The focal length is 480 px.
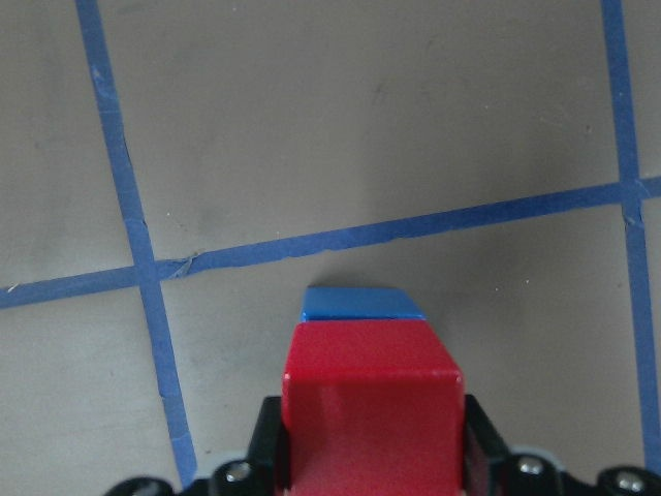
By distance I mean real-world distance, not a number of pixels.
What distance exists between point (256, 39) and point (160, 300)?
0.131 metres

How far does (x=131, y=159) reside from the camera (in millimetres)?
225

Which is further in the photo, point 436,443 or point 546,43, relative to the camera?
point 546,43

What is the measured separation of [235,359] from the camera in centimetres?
23.7

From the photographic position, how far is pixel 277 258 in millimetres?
232

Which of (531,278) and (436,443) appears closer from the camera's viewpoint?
(436,443)

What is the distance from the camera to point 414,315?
0.188m

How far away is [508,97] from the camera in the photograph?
0.742 feet

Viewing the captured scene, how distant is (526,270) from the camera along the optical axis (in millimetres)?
236

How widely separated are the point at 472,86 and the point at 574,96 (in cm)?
4.9

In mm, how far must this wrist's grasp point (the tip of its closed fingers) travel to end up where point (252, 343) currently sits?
92

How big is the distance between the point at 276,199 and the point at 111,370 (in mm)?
117

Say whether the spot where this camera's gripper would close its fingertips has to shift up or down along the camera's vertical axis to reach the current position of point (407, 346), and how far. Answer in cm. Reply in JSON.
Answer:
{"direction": "up", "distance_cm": 2.5}

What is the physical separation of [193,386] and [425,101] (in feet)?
0.583

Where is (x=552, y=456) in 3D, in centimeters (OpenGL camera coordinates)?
(11.3, -10.7, -24.6)

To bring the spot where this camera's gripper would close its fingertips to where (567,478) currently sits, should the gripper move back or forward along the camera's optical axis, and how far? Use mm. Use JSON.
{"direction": "back", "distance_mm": 48}

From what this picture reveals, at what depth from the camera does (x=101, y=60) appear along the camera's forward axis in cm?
21.9

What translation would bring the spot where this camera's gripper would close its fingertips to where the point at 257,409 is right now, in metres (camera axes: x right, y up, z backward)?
(-0.049, -0.023, -0.080)

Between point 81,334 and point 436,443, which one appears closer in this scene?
point 436,443

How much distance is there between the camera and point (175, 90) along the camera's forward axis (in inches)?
8.73

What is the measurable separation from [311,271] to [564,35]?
6.39 inches

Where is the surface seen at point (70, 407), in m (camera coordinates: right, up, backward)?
(-0.130, -0.079, -0.237)

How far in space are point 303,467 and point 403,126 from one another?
0.506ft

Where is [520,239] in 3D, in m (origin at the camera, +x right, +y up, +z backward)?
(0.091, 0.004, -0.234)

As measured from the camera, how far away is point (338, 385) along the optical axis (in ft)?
0.461
